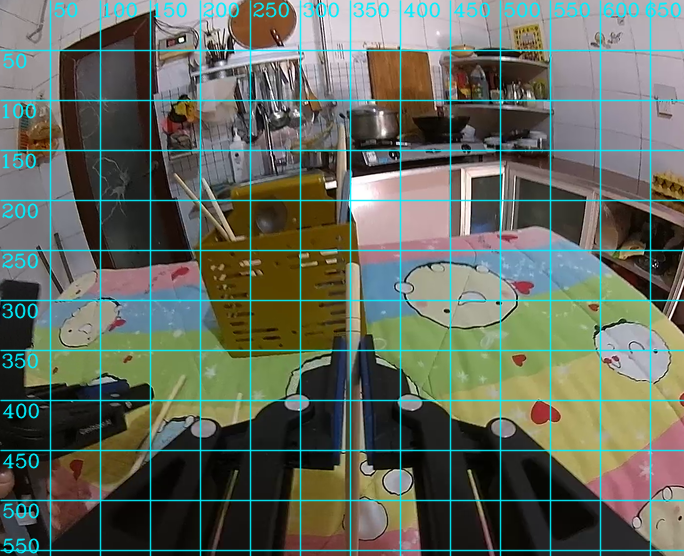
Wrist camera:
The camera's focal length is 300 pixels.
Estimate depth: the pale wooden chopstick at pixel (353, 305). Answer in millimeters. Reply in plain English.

I'd estimate 137mm.

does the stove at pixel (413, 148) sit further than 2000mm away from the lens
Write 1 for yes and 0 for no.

0

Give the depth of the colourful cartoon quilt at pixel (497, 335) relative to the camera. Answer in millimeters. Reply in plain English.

About 276mm.

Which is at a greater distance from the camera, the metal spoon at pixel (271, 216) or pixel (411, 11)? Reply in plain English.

It would be pixel (411, 11).

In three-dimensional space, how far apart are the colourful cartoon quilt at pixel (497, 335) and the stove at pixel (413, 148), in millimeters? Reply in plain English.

That's roughly 1175mm.

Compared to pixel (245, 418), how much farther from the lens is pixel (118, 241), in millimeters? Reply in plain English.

Roughly 1192mm farther from the camera.

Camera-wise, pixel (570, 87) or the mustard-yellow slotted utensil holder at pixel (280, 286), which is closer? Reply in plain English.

The mustard-yellow slotted utensil holder at pixel (280, 286) sits closer.

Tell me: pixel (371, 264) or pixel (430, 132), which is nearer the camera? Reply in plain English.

Pixel (371, 264) sits closer.

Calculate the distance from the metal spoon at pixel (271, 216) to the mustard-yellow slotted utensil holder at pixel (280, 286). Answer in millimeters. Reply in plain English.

Around 82mm.

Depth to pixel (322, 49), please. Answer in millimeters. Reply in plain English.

Around 1321mm.

